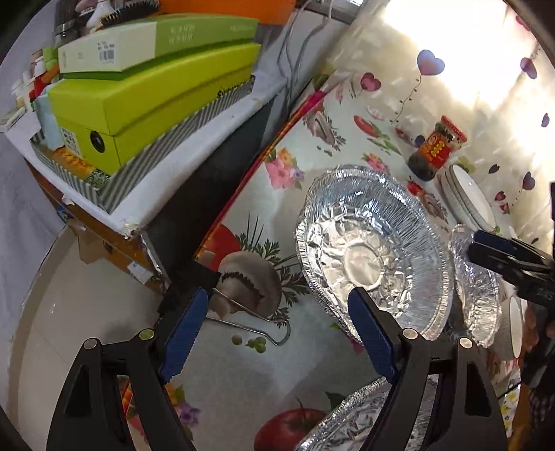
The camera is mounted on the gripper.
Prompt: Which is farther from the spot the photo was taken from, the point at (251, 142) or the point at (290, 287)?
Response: point at (251, 142)

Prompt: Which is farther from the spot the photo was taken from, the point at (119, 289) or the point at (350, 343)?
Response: point at (119, 289)

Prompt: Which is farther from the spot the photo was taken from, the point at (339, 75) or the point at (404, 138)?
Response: point at (404, 138)

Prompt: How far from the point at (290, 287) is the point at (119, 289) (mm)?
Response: 795

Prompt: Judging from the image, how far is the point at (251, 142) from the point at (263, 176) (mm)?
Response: 271

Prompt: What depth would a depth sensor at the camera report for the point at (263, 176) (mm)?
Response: 215

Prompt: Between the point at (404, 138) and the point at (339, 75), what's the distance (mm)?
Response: 236

